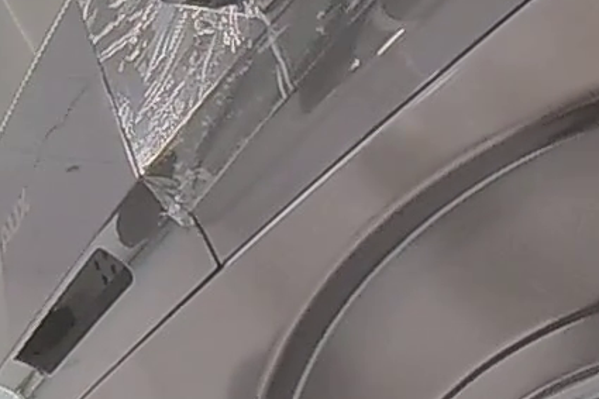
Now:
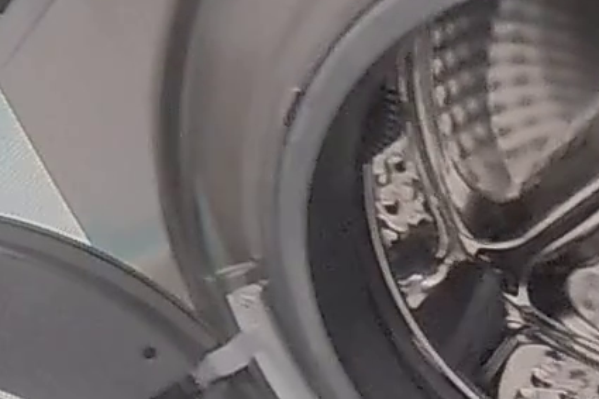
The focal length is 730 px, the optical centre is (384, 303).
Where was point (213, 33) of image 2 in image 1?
out of view
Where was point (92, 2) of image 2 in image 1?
[155, 385]
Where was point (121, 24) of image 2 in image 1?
out of view
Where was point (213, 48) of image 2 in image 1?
out of view
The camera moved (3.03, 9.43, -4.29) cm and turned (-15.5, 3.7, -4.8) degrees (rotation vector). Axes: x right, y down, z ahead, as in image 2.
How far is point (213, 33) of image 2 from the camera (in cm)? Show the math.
In image 1: out of view, so can't triangulate
Estimated depth: about 31.1 cm
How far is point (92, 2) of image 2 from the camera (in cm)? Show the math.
In image 1: (155, 385)
Lens distortion: too large to triangulate
Estimated depth: about 32.9 cm
